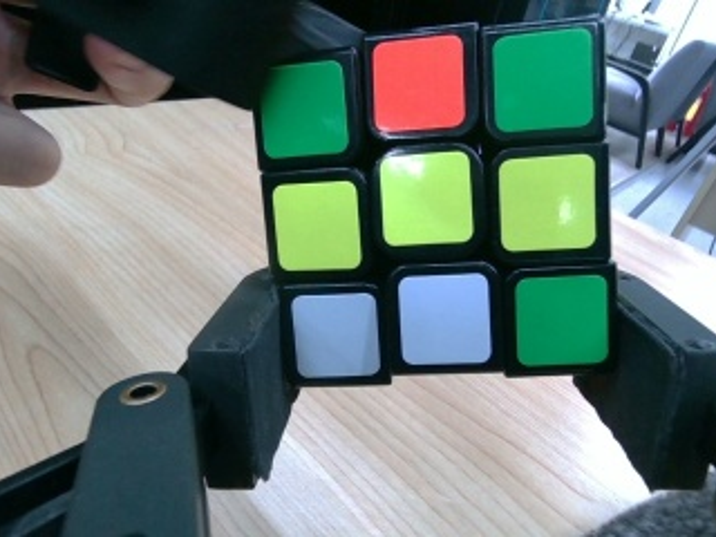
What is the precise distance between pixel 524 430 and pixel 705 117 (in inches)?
155.40

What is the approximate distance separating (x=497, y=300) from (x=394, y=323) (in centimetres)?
1.7

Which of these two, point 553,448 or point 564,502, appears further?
point 553,448

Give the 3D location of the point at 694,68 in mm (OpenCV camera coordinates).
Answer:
(2014, -1201, 2734)

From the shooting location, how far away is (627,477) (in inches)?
8.11

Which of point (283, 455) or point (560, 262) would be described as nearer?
point (560, 262)

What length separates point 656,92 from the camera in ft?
9.01

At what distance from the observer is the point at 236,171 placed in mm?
381

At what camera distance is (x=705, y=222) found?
133.8 cm

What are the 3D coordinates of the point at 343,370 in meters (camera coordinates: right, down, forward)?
(-0.002, 0.017, 0.084)

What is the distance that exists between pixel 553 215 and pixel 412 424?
157 millimetres

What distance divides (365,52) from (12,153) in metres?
0.11

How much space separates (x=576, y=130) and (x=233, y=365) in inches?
2.41

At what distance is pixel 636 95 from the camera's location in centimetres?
269.2

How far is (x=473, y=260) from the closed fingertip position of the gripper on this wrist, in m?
0.03

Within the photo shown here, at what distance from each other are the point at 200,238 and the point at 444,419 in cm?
17.9

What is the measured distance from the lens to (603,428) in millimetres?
228

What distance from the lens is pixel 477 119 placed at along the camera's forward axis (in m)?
0.08

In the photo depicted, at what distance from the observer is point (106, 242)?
0.28 m

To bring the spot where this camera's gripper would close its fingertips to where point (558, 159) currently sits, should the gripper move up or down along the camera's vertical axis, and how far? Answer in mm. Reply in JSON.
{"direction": "up", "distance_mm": 24}

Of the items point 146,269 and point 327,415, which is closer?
point 327,415

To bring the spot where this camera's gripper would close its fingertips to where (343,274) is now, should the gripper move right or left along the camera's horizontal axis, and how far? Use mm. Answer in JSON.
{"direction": "left", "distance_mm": 20}

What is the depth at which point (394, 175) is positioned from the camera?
0.08 meters

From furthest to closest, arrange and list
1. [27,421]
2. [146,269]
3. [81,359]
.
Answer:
[146,269]
[81,359]
[27,421]

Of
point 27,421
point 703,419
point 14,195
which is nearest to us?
point 703,419

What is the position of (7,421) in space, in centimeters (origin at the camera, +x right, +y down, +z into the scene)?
(-12.5, 5.5, 18.5)

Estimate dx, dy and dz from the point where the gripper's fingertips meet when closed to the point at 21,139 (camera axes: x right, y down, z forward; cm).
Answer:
(-10.7, -4.1, 2.5)
